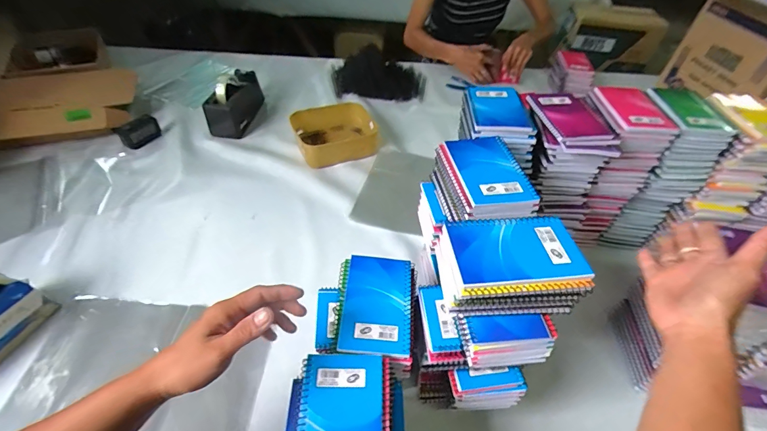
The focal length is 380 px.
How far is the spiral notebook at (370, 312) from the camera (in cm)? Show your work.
Opposite edges: (392, 259), (392, 363)
Real span ≈ 13.0 cm
Span in pixels = 363 - 259 = 104 px
Depth = focal length × real span / span in pixels = 380 × 13.0 / 104 = 47.5 cm
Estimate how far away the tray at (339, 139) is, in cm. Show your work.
Opposite edges: (297, 142), (376, 124)
Real span ≈ 20.1 cm
Span in pixels = √((376 - 297)² + (142 - 124)²) = 81 px
Depth = focal length × real span / span in pixels = 380 × 20.1 / 81 = 94.3 cm
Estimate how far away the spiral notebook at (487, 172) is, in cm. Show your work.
Opposite edges: (438, 145), (537, 209)
Real span ≈ 15.0 cm
Span in pixels = √((537 - 438)² + (209 - 145)²) = 118 px
Depth = focal length × real span / span in pixels = 380 × 15.0 / 118 = 48.3 cm
